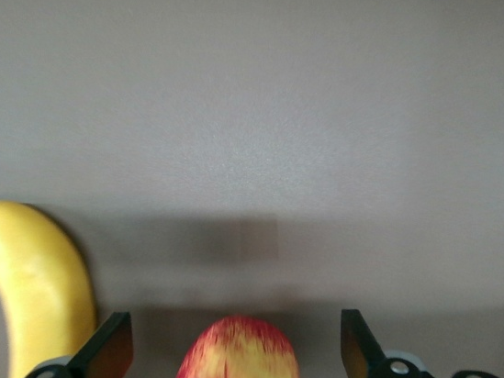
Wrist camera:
is the banana at pixel <34, 282> on the gripper's right side
(Y/N)
N
Give me the fingertip distance to the apple at pixel <237, 368>.
3.0 centimetres
Advance the TCP 1.1 centimetres along its approach direction: would it remain short of the banana at pixel <34, 282>? (Y/N)
Y
What vertical offset, in the gripper frame, lies between the banana at pixel <34, 282> and the gripper's approach axis?
up by 0.8 centimetres
